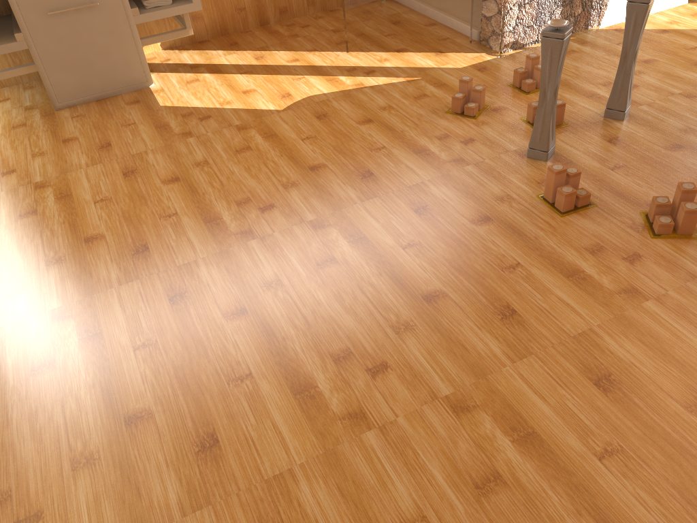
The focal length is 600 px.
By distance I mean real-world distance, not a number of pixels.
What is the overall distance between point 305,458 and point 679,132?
1866mm

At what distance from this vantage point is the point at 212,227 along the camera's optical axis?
2.05 metres

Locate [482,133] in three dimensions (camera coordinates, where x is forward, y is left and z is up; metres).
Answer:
(2.38, -0.53, 0.50)

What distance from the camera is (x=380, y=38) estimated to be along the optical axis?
328cm

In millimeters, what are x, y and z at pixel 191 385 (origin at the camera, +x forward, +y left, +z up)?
(1522, 396, -311)

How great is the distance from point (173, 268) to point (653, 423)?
1.38 meters

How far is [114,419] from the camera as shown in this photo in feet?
4.79

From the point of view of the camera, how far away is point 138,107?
286 cm

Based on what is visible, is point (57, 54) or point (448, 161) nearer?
point (448, 161)

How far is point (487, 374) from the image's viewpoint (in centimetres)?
147

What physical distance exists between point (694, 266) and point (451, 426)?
2.91ft

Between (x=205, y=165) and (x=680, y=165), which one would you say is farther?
(x=205, y=165)

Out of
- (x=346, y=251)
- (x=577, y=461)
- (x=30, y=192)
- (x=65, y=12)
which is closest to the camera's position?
(x=577, y=461)

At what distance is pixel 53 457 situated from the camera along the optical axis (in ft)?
4.56

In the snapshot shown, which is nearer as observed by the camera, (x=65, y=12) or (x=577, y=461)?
(x=577, y=461)

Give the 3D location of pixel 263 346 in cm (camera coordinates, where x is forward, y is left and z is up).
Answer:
(160, 22, -23)

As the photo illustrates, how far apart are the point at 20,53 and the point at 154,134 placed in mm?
1142

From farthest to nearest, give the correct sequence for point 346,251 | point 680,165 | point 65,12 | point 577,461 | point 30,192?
point 65,12 > point 30,192 > point 680,165 > point 346,251 > point 577,461

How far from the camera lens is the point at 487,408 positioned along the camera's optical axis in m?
1.39

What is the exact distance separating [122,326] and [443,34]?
93.8 inches

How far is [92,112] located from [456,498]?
2478mm

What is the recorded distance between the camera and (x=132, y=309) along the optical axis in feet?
5.78

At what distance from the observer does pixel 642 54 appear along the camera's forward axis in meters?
2.82
